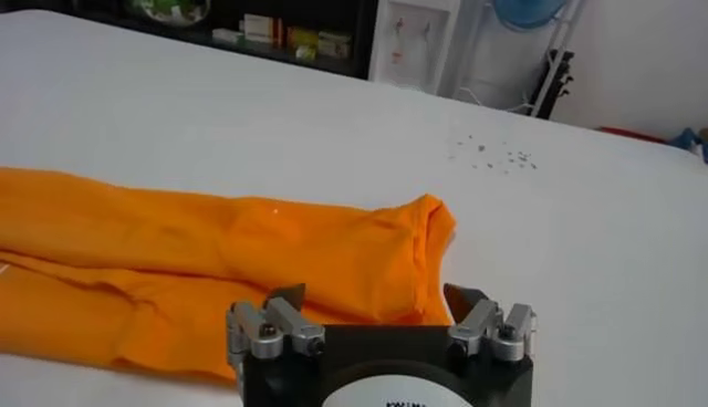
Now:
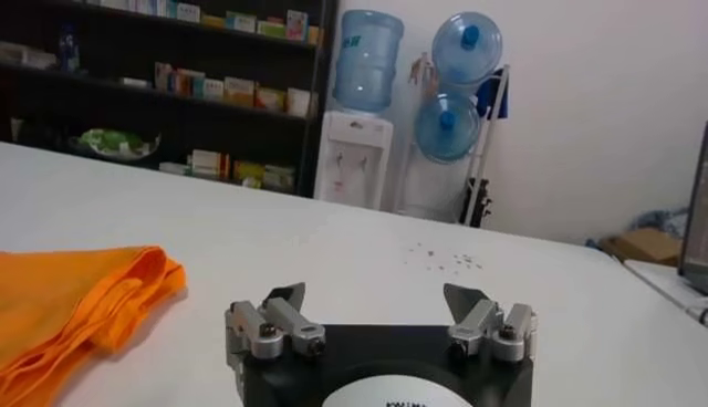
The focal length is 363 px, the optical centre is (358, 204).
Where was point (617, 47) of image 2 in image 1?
out of view
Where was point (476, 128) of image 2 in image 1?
out of view
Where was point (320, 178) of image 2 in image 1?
[377, 49]
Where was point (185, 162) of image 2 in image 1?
[237, 28]
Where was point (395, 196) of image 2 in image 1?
[460, 69]
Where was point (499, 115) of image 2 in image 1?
out of view
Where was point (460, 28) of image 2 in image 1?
out of view
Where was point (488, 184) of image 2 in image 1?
[572, 58]
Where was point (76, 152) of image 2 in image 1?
[133, 17]
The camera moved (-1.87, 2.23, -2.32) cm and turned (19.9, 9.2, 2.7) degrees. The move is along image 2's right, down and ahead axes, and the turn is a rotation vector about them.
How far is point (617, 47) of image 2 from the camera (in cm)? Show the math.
In image 1: out of view, so can't triangulate
Depth by eye ~ 172.4 cm
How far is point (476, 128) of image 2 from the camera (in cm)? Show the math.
In image 1: out of view, so can't triangulate
Depth by eye ~ 146.2 cm
